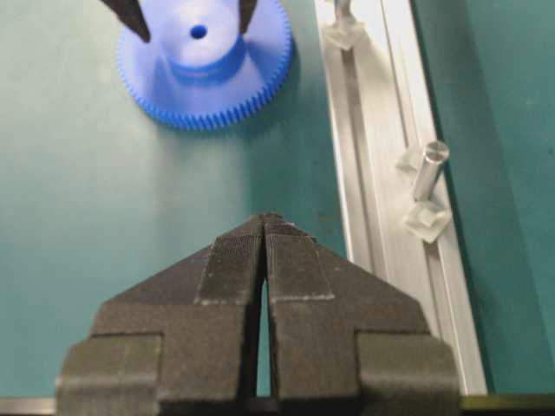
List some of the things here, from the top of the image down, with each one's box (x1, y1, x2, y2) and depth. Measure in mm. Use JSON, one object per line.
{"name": "silver aluminum rail", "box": [314, 0, 486, 394], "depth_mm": 343}
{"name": "silver metal pin", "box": [413, 141, 449, 202], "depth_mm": 264}

